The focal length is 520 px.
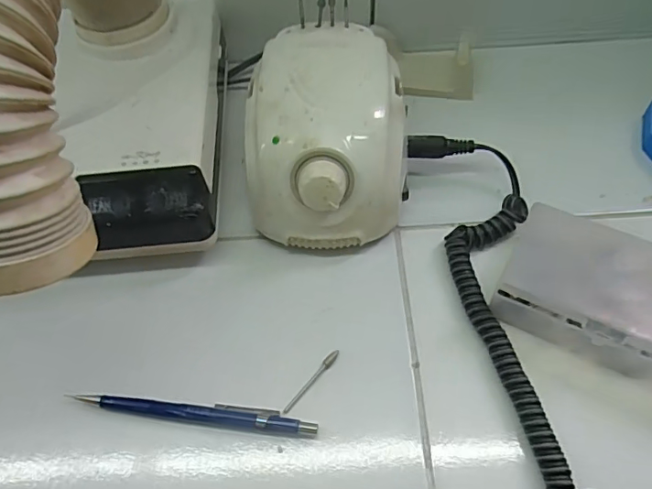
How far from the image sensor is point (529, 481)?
25.7cm

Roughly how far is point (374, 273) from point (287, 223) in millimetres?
63

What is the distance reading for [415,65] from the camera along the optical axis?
430 mm

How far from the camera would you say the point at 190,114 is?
1.071 ft

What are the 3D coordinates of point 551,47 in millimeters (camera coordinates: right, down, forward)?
(237, -207, 544)

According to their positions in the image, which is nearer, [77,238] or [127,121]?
[77,238]

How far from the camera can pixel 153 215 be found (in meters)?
0.302

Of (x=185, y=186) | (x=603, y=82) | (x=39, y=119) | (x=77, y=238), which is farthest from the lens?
(x=603, y=82)

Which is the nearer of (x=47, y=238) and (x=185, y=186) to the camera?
(x=47, y=238)

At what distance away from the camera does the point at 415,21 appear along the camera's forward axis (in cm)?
80.9

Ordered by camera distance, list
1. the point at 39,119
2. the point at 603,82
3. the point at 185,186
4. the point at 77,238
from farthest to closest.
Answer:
the point at 603,82, the point at 185,186, the point at 77,238, the point at 39,119

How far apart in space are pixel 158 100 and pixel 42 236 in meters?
0.161

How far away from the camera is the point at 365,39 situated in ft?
1.125

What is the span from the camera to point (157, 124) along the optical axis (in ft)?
1.057

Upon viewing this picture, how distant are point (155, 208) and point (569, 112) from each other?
441 millimetres

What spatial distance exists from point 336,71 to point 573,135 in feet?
1.097

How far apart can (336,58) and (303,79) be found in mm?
26

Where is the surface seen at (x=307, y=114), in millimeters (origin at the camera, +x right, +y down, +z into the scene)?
(-11, -78, 308)

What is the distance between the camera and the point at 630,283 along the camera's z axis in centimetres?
29.4

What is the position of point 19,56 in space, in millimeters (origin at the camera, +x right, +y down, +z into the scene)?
(-111, -68, 187)

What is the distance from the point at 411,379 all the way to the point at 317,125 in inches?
6.17

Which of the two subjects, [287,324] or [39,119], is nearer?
[39,119]

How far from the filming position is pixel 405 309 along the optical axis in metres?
0.317
